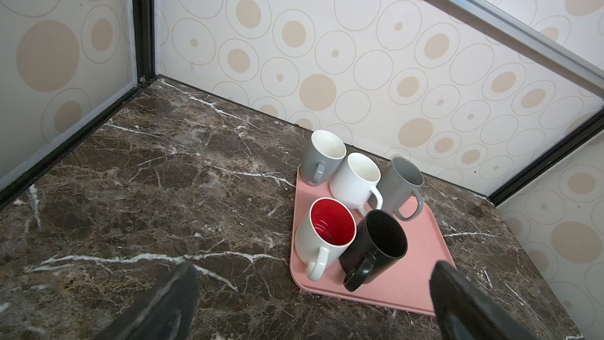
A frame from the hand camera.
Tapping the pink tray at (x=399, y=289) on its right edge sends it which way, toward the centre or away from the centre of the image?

toward the centre

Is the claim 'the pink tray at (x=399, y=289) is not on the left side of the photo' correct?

yes

